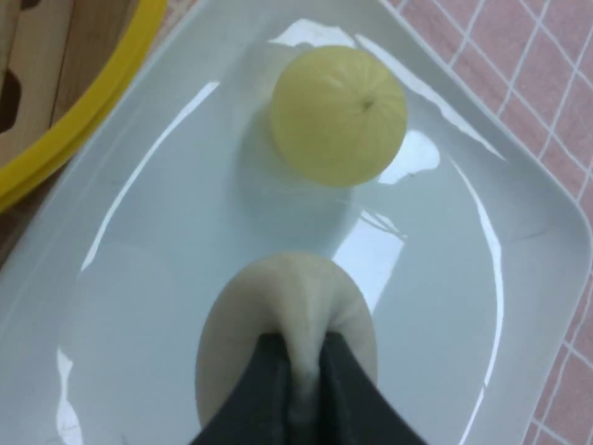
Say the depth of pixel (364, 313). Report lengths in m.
Pixel (364, 313) sits about 0.134 m away.

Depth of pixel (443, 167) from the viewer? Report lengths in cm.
I'd say 26.8 cm.

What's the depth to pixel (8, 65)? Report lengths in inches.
Estimated at 6.0 in.

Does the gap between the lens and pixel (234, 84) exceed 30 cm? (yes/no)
no

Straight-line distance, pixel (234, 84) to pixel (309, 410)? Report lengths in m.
Close to 0.142 m.

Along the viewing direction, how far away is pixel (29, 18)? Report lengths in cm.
That's 15.6 cm.

